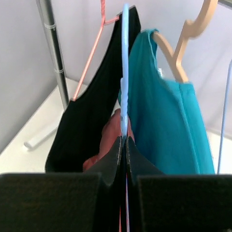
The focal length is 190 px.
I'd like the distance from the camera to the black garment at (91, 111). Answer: Estimated at 13.9 inches.
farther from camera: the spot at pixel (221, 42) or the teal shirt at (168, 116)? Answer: The more distant is the spot at pixel (221, 42).
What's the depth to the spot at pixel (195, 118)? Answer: 7.8 inches, roughly.
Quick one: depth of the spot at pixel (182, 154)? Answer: Close to 8.5 inches.
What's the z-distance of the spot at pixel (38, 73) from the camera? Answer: The spot at pixel (38, 73) sits about 27.3 inches away.
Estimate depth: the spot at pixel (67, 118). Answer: Roughly 11.1 inches from the viewpoint.
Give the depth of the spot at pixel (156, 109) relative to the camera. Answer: That's 11.7 inches.
